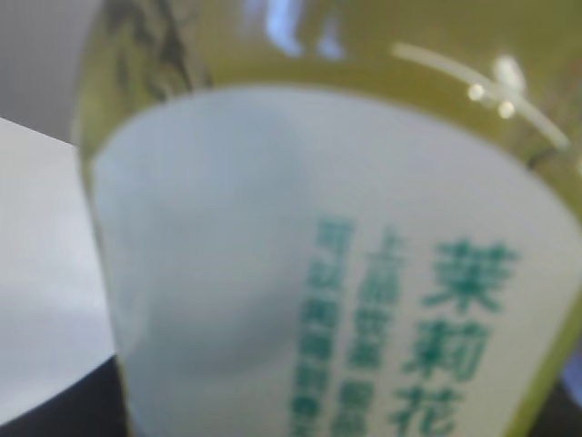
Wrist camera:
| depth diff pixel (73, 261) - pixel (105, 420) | 416mm |
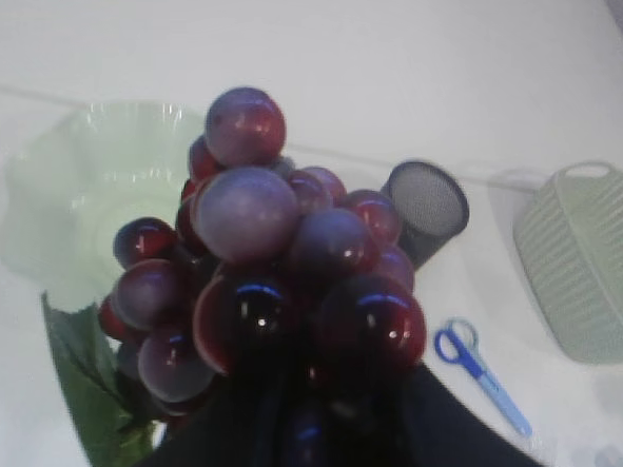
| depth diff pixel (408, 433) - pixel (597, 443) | -441mm |
